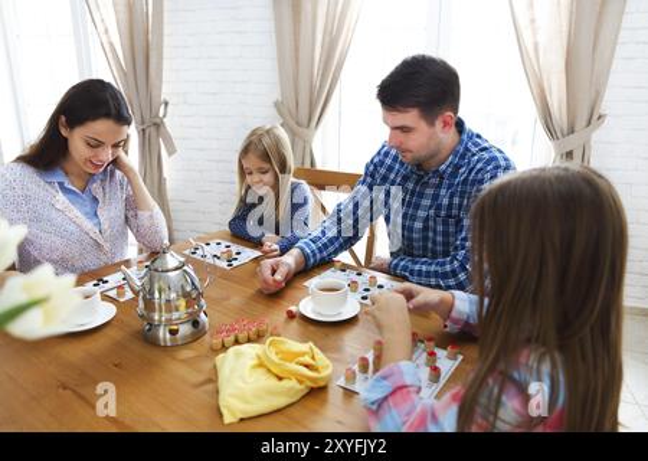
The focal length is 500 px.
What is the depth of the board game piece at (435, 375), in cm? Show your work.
Edge pixels: (434, 364), (434, 383)
Real span ≈ 3.4 cm
Span in pixels = 383 - 364 = 19 px
Depth = focal length * real span / span in pixels = 500 * 3.4 / 19 = 89.5 cm
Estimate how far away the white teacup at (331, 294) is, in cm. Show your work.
Edge pixels: (309, 293), (348, 293)
Real span ≈ 8.9 cm
Span in pixels = 348 - 309 = 39 px
Depth = focal length * real span / span in pixels = 500 * 8.9 / 39 = 114.1 cm
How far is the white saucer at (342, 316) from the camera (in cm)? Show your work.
Edge pixels: (297, 309), (360, 310)
Real span ≈ 14.6 cm
Span in pixels = sqrt((360 - 297)^2 + (310 - 309)^2) = 63 px
Depth = focal length * real span / span in pixels = 500 * 14.6 / 63 = 115.9 cm
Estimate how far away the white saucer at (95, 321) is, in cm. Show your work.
Edge pixels: (62, 334), (107, 301)
Real span ≈ 12.4 cm
Span in pixels = sqrt((107 - 62)^2 + (334 - 301)^2) = 56 px
Depth = focal length * real span / span in pixels = 500 * 12.4 / 56 = 110.7 cm
